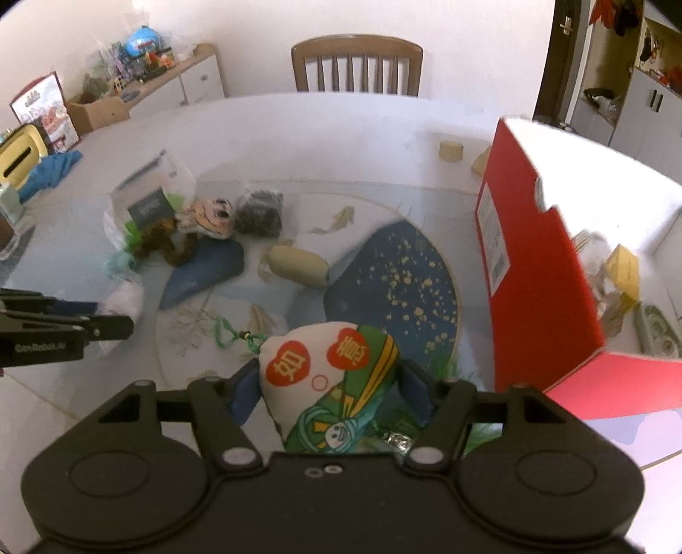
The straight-line distance between the open red box at pixel column 541, row 273 and the plump printed charm at pixel column 330, row 384 is 127 millimetres.
Of the point at column 458, row 248 and the plump printed charm at pixel column 330, row 384, the more remote from the camera is the point at column 458, row 248.
Measured from the camera, the point at column 169, row 214 is 294 millimetres away.
Out of the point at column 245, row 235 and the open red box at pixel column 541, row 273, the one further from the camera is the point at column 245, row 235.
The z-distance from the camera to the point at column 454, row 254 is 262 millimetres.
From the point at column 245, row 235 to the point at column 417, row 28 it is 1094 millimetres.
The point at column 417, row 28 has a depth from the camera of 812 millimetres.
